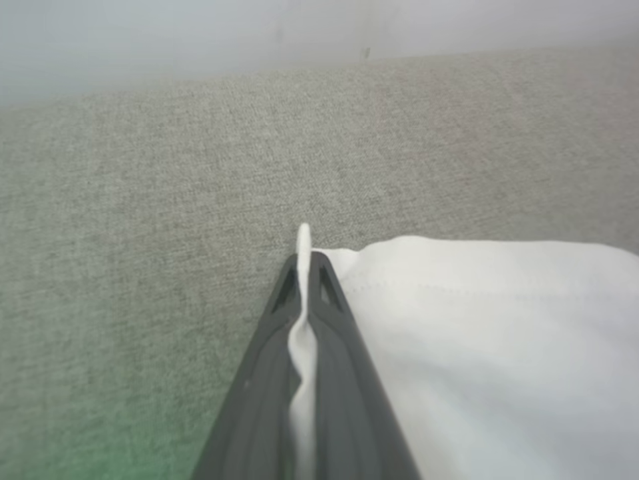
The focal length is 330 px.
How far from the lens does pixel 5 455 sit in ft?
0.186

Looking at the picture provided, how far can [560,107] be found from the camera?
13.7 cm

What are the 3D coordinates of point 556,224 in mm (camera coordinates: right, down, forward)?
(79, -5, 109)

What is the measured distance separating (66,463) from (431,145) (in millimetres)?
133

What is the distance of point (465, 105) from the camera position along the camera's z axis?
0.128 meters

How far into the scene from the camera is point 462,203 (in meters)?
0.107

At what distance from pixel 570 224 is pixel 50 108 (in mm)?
182

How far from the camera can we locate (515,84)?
0.142 meters

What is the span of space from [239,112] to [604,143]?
142 mm

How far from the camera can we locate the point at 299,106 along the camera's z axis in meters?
0.116

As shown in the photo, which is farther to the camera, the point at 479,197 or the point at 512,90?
the point at 512,90

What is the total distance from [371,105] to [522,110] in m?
0.063

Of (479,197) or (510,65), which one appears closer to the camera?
(479,197)

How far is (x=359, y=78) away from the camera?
12.8cm

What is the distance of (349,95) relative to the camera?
12.2cm

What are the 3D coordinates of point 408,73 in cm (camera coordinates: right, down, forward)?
(3.6, -6.8, 13.4)

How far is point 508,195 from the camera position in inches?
4.33

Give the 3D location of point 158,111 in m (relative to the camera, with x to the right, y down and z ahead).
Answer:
(-0.055, -0.044, 0.107)

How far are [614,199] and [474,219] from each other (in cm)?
5.7

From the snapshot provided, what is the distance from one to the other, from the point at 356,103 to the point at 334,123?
1.4 cm
